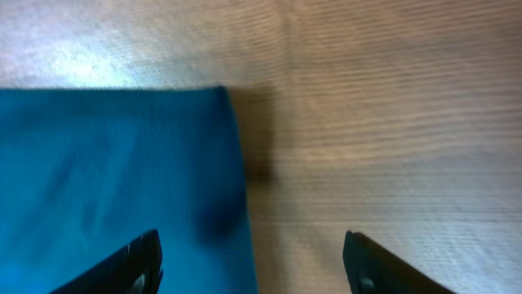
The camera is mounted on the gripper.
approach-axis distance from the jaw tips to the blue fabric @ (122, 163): 0.057m
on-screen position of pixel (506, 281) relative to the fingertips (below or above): below
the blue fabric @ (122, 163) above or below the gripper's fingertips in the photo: above
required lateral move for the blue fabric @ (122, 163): left
